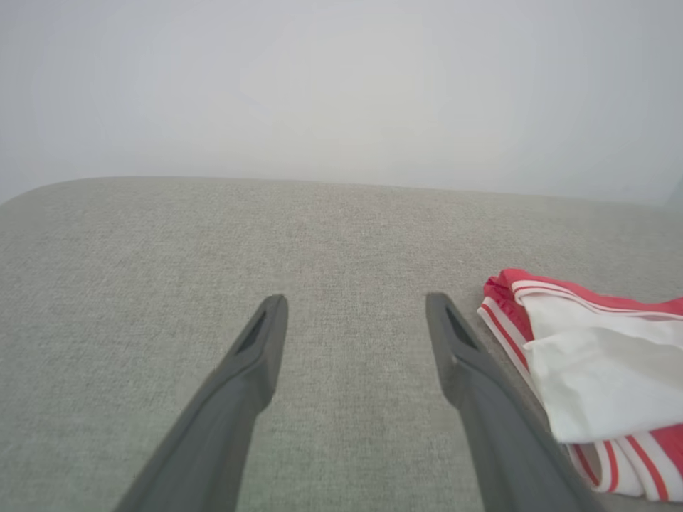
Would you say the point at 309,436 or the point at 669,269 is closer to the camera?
the point at 309,436

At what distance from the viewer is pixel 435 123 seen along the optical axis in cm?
53.2

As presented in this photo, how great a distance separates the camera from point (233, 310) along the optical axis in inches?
9.06

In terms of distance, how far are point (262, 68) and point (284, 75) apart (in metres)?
0.032

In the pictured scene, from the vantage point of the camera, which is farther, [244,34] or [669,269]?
[244,34]

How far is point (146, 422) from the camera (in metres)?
0.173

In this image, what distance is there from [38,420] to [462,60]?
0.578 meters

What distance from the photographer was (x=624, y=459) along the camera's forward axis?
139mm

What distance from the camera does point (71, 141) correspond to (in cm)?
53.1

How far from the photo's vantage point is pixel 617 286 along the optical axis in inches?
9.93

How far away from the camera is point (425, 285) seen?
0.249m

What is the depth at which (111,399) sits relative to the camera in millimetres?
183

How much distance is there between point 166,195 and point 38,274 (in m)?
0.137

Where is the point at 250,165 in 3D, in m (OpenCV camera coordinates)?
(-0.146, -0.147, 0.563)

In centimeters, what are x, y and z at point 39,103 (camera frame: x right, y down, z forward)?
(-43.5, -22.0, 49.8)

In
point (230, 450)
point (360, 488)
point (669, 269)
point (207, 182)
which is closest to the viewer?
point (230, 450)

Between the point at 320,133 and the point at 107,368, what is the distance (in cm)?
43.5

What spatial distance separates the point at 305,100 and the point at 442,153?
235mm

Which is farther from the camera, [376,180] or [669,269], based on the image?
[376,180]

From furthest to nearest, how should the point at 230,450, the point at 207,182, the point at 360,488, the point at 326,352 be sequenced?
the point at 207,182
the point at 326,352
the point at 360,488
the point at 230,450

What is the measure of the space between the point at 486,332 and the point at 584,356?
6.4 cm

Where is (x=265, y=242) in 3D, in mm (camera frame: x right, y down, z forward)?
(-63, -11, 294)

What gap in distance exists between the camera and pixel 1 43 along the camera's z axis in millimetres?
447
